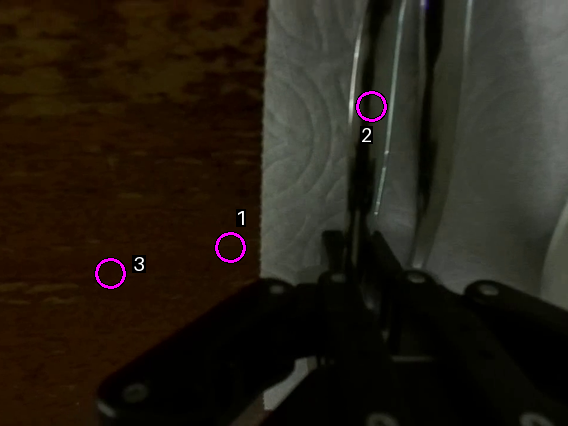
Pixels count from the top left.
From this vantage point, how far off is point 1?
The distance between the lens and point 1 is 17.1 cm.

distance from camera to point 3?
From the lens, point 3 is about 17.0 cm away.

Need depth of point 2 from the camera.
In this image, the depth of point 2 is roughly 14.4 cm.

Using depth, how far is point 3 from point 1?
The real-world distance between point 3 and point 1 is approximately 4.8 cm.

